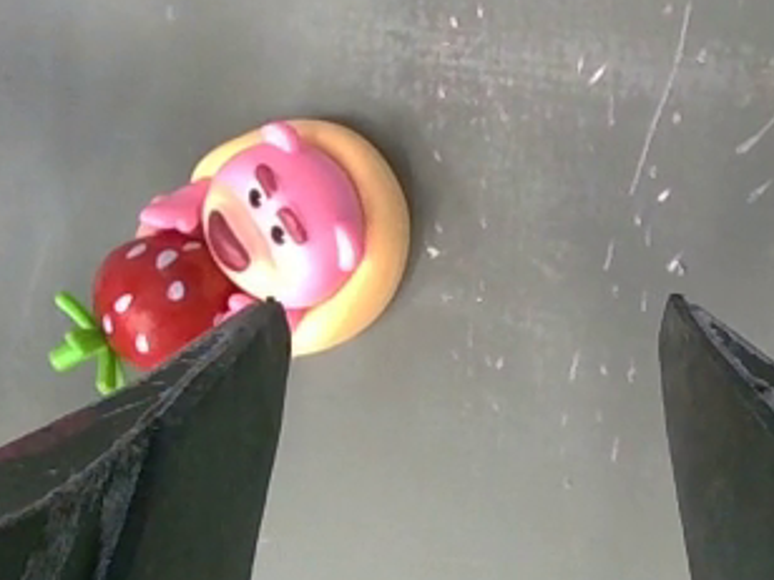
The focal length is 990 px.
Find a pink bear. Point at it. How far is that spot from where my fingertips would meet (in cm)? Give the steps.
Where the fingertips would meet: at (472, 323), depth ≈ 14.9 cm
Pink bear: at (277, 217), depth ≈ 20.1 cm
Forward = object depth - fingertip depth = 20.1 - 14.9 = 5.2 cm
Right of the fingertips ≈ -4.1 cm
Down from the fingertips ≈ -1.4 cm
Distance = sqrt(forward^2 + right^2 + down^2) = sqrt(5.2^2 + (-4.1)^2 + (-1.4)^2) = 6.8 cm
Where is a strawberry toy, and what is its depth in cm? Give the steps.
Pixel: (159, 295)
Opposite edges: (57, 367), (208, 254)
Apparent size = sqrt((208 - 57)^2 + (367 - 254)^2) = 189 px
Real size ≈ 4.1 cm
Depth = focal length * real size / apparent size = 990 * 4.1 / 189 = 21.5 cm
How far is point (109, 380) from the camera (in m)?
0.21
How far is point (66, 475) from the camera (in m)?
0.08
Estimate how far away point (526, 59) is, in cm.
20.8
